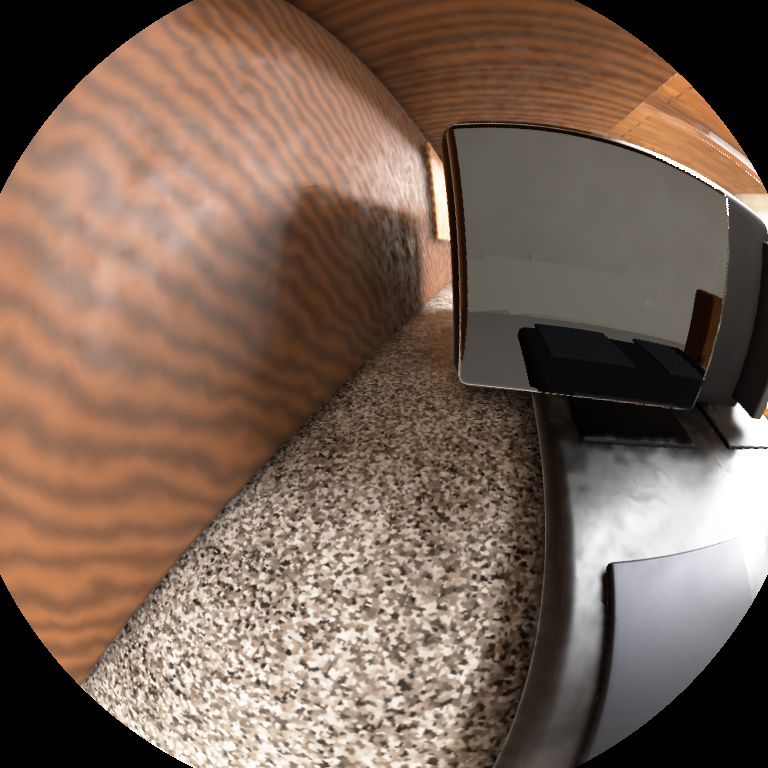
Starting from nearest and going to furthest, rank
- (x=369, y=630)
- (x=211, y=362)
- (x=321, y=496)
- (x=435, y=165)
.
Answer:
1. (x=369, y=630)
2. (x=211, y=362)
3. (x=321, y=496)
4. (x=435, y=165)

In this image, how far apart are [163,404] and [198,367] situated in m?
0.048

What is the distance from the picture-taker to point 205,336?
195 mm

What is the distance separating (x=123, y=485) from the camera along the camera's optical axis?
0.118 metres

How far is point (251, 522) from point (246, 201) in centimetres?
33.4

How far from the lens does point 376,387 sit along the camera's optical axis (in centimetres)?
42.9

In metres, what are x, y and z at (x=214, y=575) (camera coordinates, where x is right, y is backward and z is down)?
(-0.156, -0.154, 0.176)

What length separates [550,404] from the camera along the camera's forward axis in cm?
26.2

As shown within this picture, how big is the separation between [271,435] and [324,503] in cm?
11.1

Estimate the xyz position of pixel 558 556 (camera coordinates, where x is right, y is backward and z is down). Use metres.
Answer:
(0.120, -0.121, 0.118)

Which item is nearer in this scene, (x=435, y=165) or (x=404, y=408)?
(x=404, y=408)

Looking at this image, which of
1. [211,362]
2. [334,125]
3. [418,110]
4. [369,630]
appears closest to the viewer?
[369,630]

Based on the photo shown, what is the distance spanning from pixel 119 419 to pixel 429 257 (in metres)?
1.035

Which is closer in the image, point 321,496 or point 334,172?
point 321,496

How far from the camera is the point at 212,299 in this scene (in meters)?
0.195

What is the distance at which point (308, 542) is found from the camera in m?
0.196

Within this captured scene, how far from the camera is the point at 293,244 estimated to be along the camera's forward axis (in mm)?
280

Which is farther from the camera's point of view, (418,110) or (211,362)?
(418,110)

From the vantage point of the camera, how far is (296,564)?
17.5cm

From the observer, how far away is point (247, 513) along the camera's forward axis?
0.222 metres

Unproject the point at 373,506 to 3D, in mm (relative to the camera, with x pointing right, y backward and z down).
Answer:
(-10, -229, 117)

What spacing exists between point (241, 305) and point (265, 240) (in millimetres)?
82

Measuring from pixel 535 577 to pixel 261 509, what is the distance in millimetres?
265
